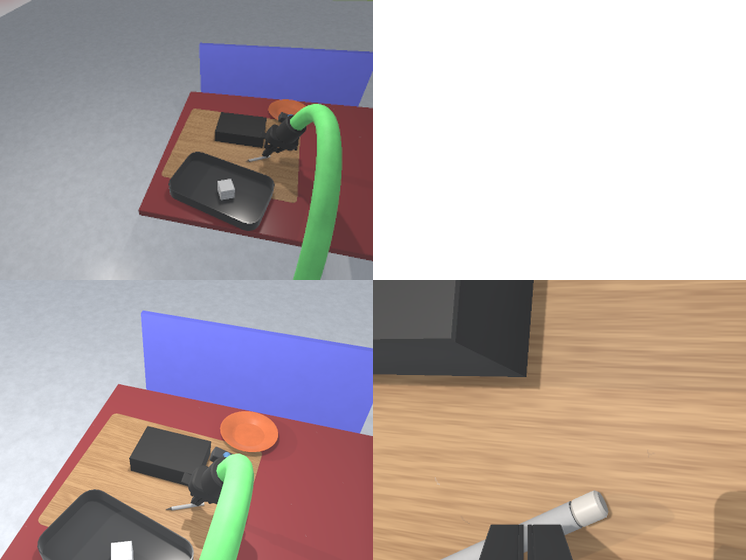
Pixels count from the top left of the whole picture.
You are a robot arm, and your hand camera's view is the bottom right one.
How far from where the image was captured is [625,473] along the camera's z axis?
0.152 m

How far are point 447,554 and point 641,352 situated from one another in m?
0.096

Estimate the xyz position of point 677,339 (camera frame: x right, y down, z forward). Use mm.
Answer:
(36, -25, 151)

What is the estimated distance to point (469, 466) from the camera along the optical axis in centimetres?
16.7

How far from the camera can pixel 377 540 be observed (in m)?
0.175

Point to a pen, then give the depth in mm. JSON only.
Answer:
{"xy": [468, 558], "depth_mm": 155}

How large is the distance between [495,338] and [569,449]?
0.044m

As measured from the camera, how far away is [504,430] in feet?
0.539

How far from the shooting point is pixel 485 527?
0.163 m

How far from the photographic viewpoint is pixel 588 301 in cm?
16.0

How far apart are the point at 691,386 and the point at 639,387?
0.015 metres

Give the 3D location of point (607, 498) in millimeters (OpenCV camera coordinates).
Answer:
(15, 25, 153)

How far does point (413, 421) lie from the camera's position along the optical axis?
17.5 cm

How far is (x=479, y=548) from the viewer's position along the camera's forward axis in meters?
0.154
